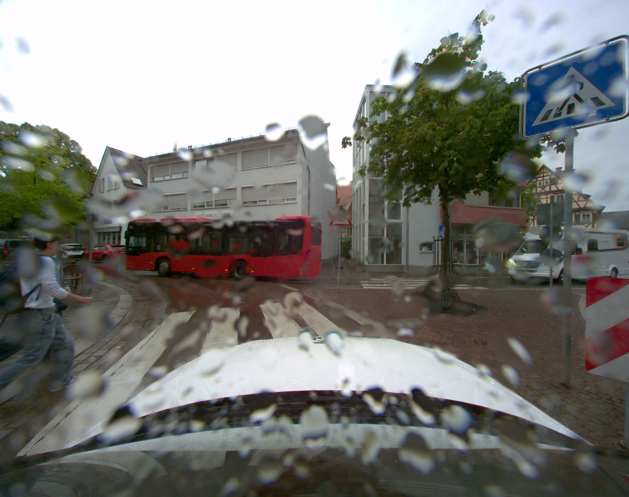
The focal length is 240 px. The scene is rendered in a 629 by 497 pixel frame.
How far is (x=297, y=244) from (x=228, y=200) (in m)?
10.5

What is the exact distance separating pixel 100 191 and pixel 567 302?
121ft

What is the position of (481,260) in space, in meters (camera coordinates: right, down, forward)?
(12.57, 1.06, 18.25)

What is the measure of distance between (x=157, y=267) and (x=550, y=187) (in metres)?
46.7

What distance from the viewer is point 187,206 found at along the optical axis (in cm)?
1953

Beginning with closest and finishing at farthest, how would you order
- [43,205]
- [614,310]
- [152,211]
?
[614,310], [43,205], [152,211]

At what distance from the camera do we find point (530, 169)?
5.76 metres

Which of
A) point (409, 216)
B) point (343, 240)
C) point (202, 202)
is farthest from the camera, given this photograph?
point (343, 240)

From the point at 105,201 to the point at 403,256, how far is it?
3082cm

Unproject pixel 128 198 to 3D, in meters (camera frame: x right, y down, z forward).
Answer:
(-18.98, -4.80, 23.53)

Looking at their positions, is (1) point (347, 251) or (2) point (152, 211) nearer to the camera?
(2) point (152, 211)

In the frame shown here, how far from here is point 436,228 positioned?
15.8 metres

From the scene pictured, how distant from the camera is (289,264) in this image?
34.4ft

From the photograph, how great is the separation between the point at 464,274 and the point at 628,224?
337 feet

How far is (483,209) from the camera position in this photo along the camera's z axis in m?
16.2

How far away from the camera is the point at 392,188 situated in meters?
7.56

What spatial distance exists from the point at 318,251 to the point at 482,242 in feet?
48.0

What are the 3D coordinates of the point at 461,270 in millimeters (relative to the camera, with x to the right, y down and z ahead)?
(10149, 1619, 16714)

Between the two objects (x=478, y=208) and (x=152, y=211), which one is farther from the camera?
(x=152, y=211)

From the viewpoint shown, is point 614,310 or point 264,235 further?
point 264,235

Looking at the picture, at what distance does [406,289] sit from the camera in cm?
850

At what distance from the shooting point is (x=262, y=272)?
1080cm

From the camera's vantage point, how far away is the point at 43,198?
32.3 feet
